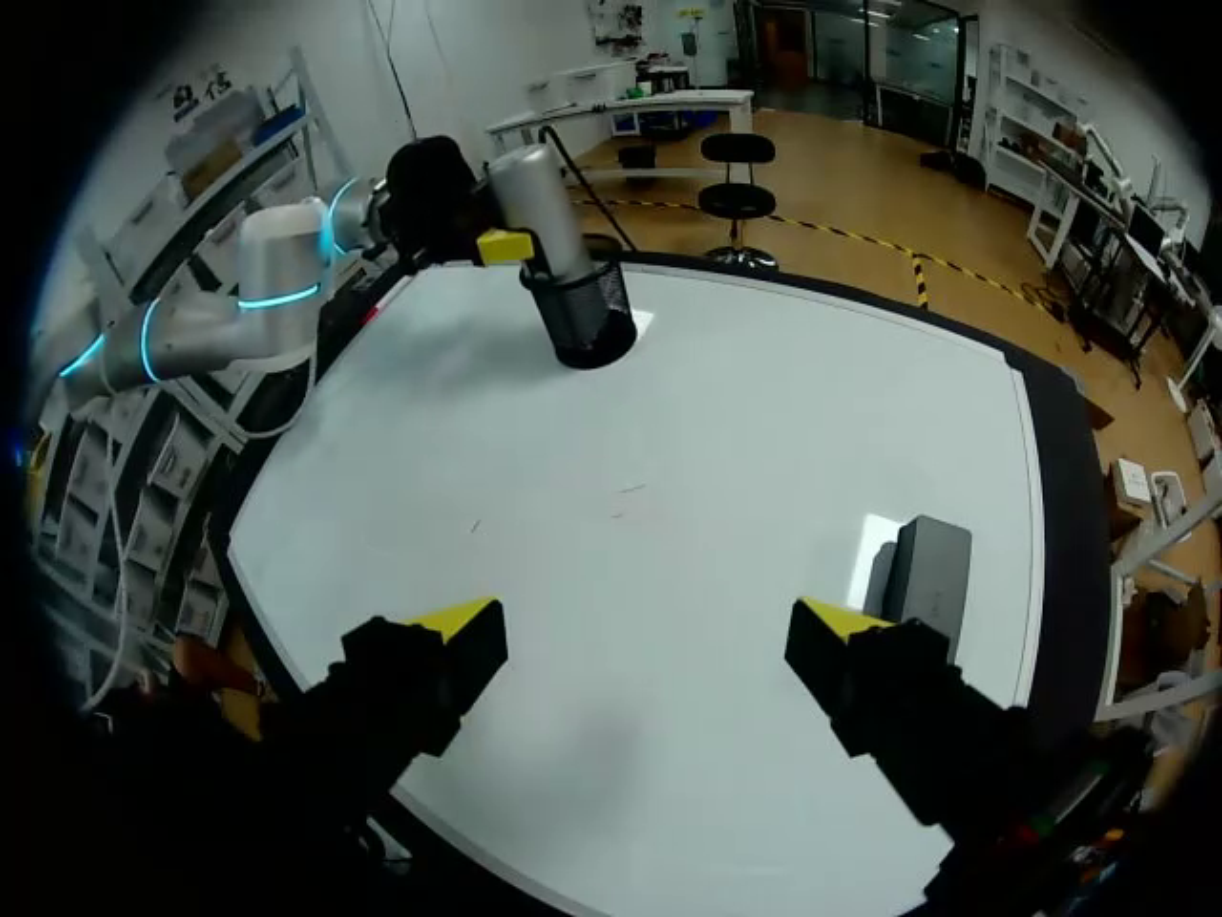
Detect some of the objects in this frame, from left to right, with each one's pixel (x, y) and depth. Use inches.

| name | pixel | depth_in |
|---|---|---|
| silver cylinder | [527, 186] | 8.8 |
| black mesh pen holder | [589, 321] | 12.9 |
| white desk | [648, 528] | 10.8 |
| black round stool | [737, 203] | 52.6 |
| gray rectangular box | [930, 562] | 7.3 |

